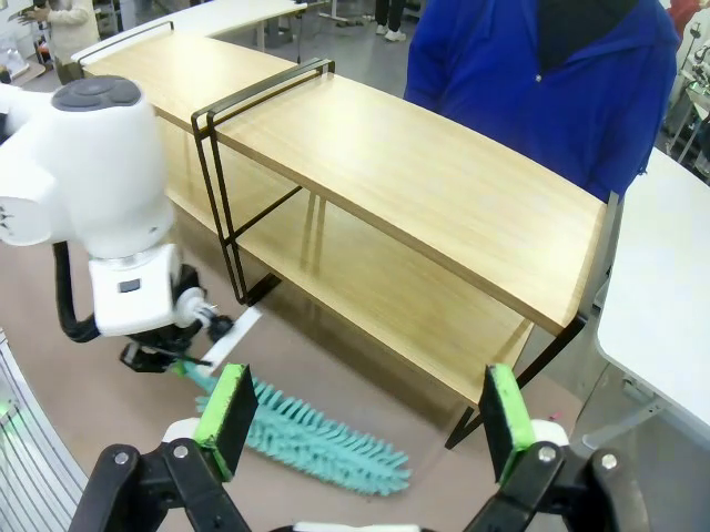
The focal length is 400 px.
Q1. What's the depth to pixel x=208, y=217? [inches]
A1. 22.3 inches.

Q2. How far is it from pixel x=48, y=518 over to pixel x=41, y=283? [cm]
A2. My estimate is 47.1 centimeters.

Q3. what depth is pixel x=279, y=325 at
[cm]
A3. It's roughly 64.8 centimeters from the lens.

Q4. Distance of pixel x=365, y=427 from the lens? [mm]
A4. 553 millimeters or so.

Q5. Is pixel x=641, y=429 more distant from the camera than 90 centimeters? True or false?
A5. true

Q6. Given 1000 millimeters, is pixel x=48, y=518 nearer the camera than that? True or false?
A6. true

